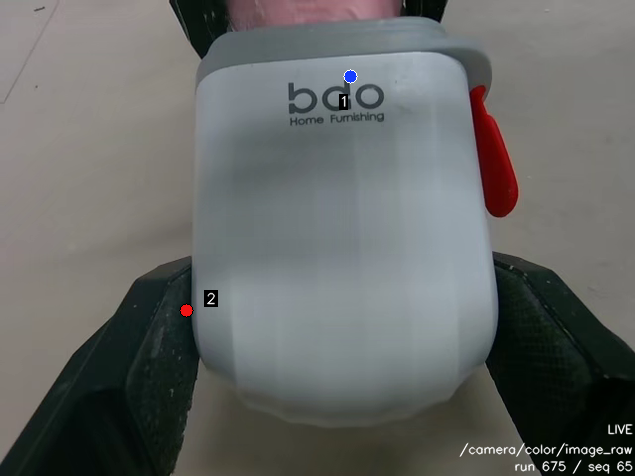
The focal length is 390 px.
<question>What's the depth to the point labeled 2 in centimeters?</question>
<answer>about 7.7 cm</answer>
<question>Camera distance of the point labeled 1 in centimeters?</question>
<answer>about 8.1 cm</answer>
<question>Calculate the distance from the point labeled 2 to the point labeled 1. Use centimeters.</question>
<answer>about 5.8 cm</answer>
